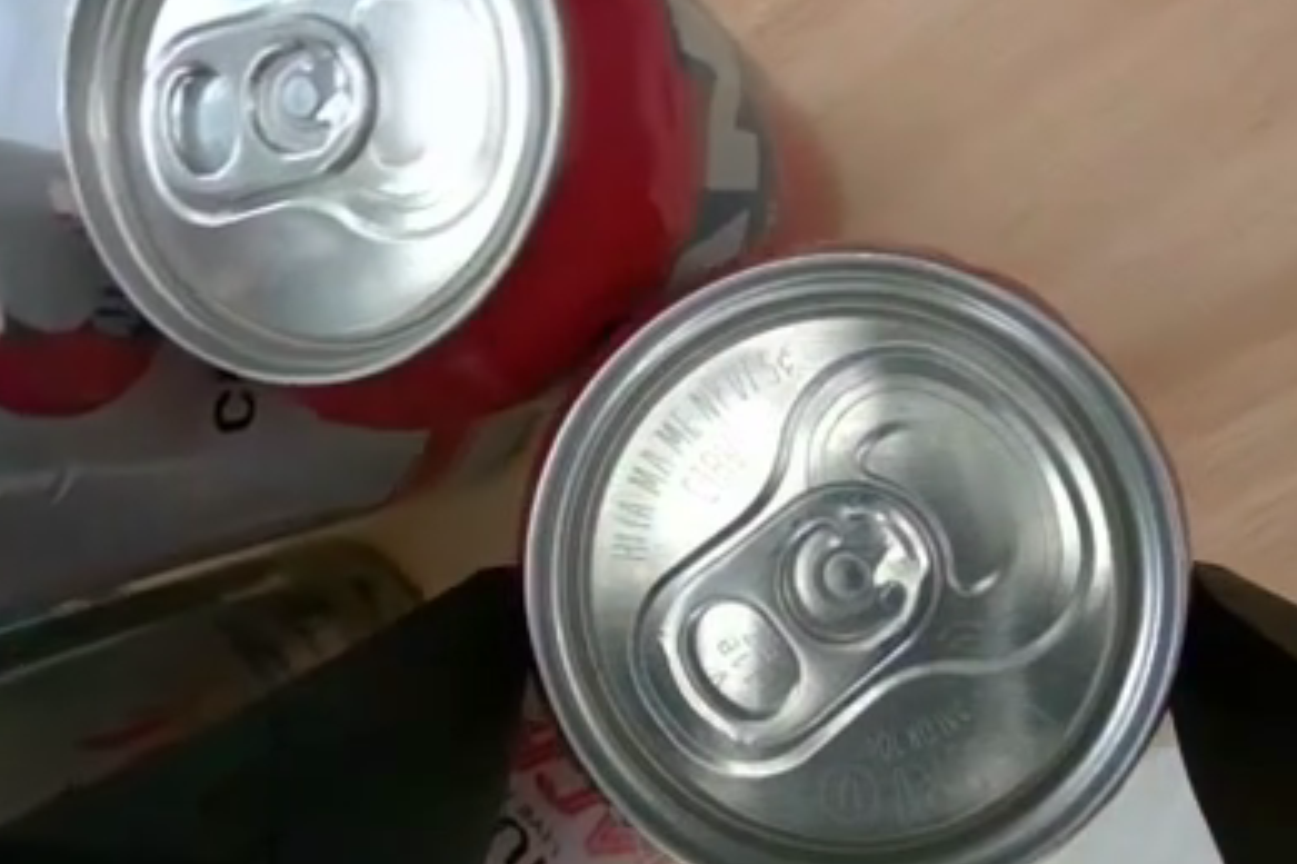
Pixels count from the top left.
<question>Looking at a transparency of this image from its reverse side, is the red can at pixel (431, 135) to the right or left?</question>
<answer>right</answer>
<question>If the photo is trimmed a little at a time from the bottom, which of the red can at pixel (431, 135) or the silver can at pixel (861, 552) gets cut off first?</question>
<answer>the silver can</answer>
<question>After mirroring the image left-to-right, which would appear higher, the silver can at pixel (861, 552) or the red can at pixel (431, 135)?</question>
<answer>the red can</answer>
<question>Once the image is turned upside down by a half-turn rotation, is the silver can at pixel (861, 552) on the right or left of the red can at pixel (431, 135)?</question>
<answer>left</answer>
